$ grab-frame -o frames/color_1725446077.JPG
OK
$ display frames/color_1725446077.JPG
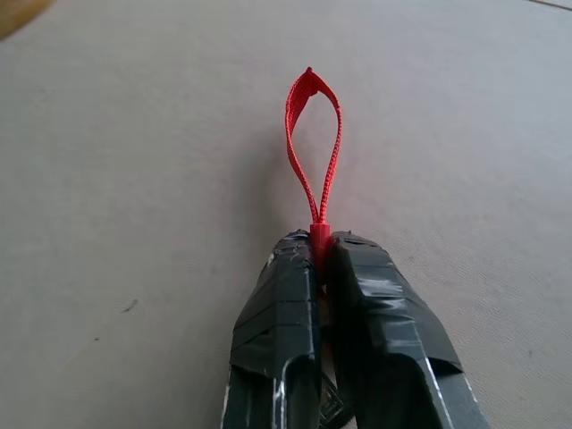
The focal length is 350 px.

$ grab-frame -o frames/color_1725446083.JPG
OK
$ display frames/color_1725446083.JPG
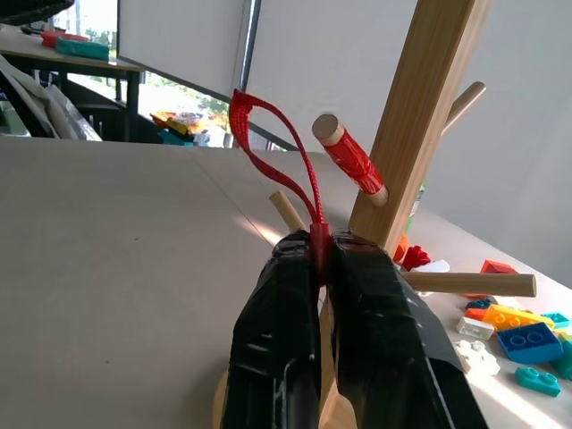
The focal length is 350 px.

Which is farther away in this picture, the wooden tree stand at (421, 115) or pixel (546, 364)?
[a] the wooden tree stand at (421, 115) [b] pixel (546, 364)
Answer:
b
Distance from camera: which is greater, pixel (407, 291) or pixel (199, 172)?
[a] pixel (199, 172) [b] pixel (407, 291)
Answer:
a
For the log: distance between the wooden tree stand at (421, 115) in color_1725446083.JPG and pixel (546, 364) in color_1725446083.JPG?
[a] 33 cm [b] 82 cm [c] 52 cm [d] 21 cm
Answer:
a
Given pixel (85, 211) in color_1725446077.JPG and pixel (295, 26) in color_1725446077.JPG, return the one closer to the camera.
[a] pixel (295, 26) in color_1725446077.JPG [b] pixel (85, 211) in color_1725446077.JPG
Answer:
b
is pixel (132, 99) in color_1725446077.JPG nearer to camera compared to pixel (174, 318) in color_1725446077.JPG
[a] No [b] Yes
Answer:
a
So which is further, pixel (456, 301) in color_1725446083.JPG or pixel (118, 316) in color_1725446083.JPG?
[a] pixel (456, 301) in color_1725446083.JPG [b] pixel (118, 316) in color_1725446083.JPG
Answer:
a
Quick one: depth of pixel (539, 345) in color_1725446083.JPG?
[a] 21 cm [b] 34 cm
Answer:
b
